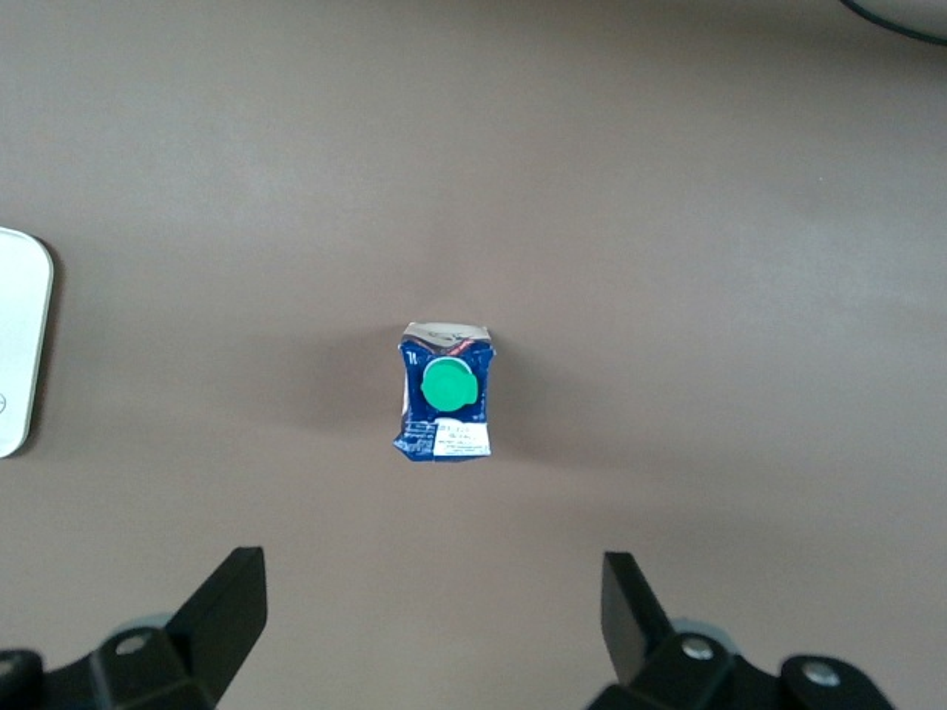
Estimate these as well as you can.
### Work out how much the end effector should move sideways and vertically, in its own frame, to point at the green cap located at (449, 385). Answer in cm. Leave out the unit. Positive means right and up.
(-0.5, 2.0)

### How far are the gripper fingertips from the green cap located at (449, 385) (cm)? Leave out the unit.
19.4

